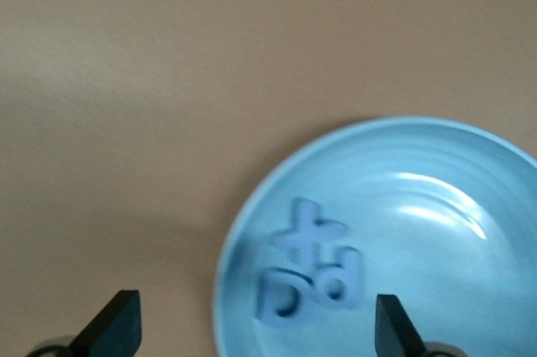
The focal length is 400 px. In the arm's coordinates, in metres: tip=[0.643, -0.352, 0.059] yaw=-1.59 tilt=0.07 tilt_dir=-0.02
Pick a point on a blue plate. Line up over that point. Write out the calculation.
Blue plate: at (487, 219)
Where the gripper would land: (265, 272)
Offset right in the image ≈ 0.123 m
Offset up in the image ≈ 0.027 m
Image right, in the arm's axes = (cos(yaw), sin(yaw)) = (cos(-1.59), sin(-1.59)) = (-0.019, -1.000)
Image up, in the arm's axes = (-sin(yaw), cos(yaw)) = (1.000, -0.019)
Move = offset right × image right + offset up × image up = 0.123 × (-0.019, -1.000) + 0.027 × (1.000, -0.019) = (0.025, -0.124) m
New position = tip + move = (0.643, -0.352) + (0.025, -0.124) = (0.668, -0.476) m
Length of the move = √(0.025² + (-0.124)²) = 0.126 m
Lined up before moving (within 0.02 m)? 0.126 ≥ 0.02, so no
